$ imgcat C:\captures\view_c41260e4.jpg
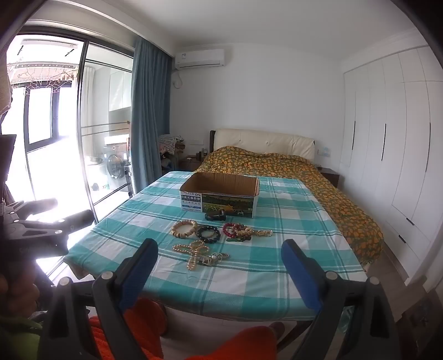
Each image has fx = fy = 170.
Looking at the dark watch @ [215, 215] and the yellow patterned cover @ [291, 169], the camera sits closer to the dark watch.
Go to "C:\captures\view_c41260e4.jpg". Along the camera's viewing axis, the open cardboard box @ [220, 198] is 2.0 ft out.
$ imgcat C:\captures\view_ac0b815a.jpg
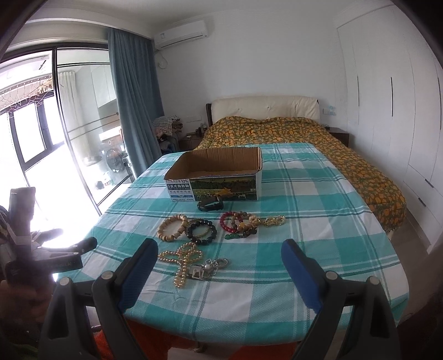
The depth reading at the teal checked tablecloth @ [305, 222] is 1.2 ft.
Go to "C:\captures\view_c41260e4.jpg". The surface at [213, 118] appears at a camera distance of 8.9 ft.
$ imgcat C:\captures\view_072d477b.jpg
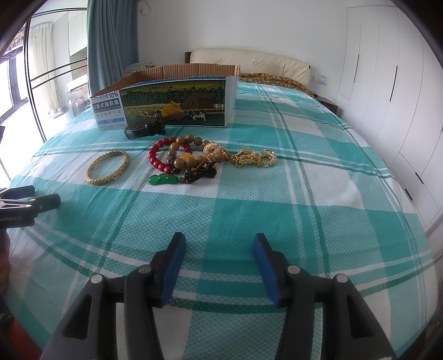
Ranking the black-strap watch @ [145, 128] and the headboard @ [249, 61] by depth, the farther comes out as the headboard.
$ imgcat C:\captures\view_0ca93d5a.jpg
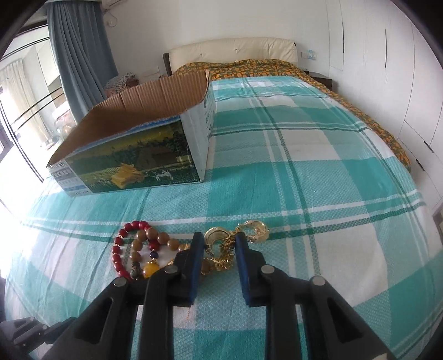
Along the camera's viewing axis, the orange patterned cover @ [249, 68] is 5.1 ft out.
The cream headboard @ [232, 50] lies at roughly 5.1 ft from the camera.
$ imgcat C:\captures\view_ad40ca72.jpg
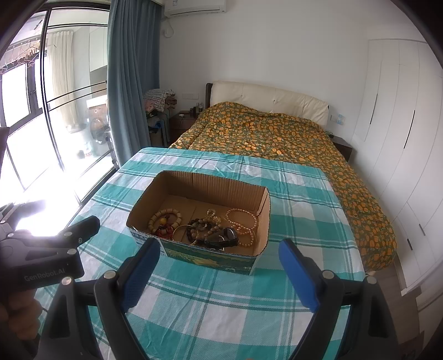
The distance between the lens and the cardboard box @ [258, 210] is 1.5 ft.
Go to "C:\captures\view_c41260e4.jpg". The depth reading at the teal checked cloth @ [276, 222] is 1.9 ft.
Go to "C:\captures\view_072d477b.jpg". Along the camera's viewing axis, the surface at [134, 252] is 0.4 ft out.
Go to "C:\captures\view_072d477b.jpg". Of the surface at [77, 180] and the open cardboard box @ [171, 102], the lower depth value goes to the surface at [77, 180].
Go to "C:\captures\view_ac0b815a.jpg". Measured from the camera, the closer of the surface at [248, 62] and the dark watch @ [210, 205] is the dark watch @ [210, 205].
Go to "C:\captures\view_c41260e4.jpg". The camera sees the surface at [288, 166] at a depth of 7.6 ft.
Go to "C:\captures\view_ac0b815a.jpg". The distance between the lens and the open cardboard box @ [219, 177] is 1.5 ft.
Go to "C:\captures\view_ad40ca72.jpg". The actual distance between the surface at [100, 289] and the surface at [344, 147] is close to 8.9 ft.
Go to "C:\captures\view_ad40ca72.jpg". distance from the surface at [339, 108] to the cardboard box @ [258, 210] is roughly 8.5 ft
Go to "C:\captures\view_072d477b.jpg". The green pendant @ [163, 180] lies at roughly 0.6 ft from the camera.
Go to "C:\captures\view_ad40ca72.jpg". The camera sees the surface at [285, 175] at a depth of 2.1 ft.
